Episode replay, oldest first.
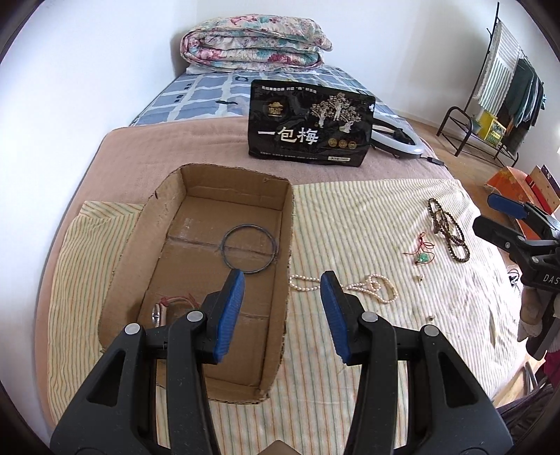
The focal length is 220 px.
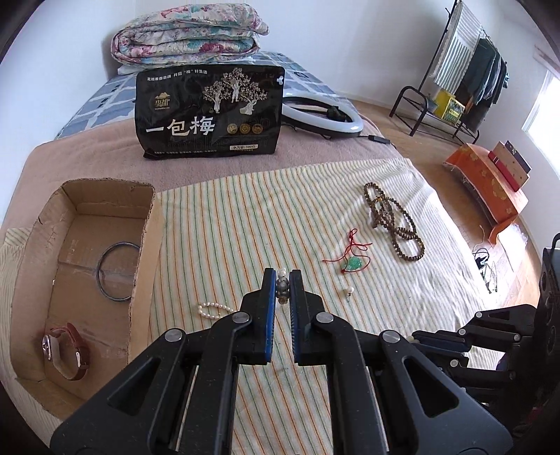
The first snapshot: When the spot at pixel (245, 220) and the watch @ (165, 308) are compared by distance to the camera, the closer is the watch @ (165, 308).
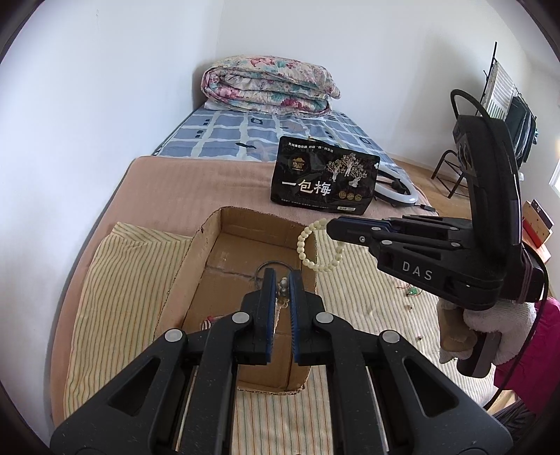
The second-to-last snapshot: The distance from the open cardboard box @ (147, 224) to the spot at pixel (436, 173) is 64.2 in.
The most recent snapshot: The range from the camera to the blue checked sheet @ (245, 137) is 29.8 in.
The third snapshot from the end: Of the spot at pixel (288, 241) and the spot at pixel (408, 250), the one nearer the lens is the spot at pixel (288, 241).
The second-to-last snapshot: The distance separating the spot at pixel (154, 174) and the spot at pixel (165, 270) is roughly 6.5 in.
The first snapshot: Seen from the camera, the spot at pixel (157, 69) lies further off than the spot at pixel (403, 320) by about 14.9 in.
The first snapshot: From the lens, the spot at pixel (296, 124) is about 14.3 in away.
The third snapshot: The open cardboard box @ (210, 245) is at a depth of 13.5 in.
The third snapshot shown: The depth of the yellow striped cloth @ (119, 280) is 10.4 in.
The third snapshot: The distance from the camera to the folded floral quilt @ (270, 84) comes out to 37.8 in.
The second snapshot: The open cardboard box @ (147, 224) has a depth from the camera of 6.5 in.
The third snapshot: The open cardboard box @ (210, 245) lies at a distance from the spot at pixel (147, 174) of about 11.9 in.
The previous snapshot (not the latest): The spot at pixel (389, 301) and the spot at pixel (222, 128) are 13.5 in apart.
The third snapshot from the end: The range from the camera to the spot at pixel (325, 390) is 7.0 in.
